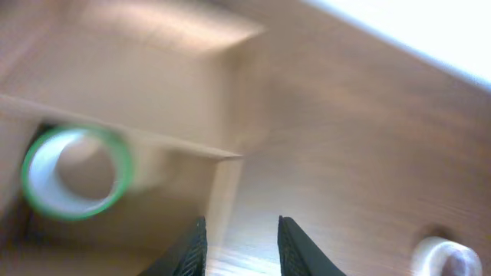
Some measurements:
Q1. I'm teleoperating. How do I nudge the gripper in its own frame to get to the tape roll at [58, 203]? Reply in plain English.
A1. Using the gripper's own axes, the move from the fingertips to the tape roll at [58, 203] is 19.7 cm to the left, 10.2 cm down and 13.5 cm forward.

